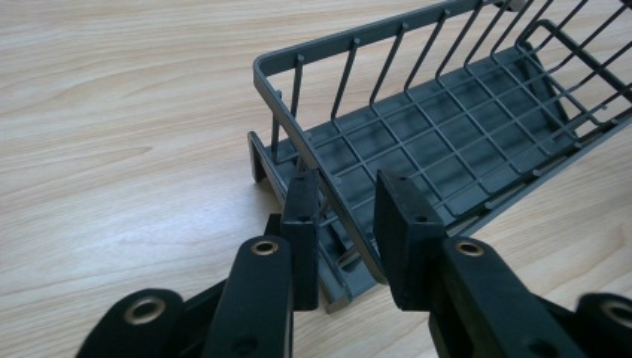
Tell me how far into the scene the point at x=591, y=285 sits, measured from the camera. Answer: Roughly 21.1cm.
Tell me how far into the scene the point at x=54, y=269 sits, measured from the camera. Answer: Roughly 17.0cm.
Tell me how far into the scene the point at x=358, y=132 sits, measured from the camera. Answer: Roughly 21.9cm.
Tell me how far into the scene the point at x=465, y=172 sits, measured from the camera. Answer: Roughly 22.1cm.
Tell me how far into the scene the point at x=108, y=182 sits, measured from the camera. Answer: Roughly 19.5cm.
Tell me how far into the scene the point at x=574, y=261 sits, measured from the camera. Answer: Roughly 21.7cm.
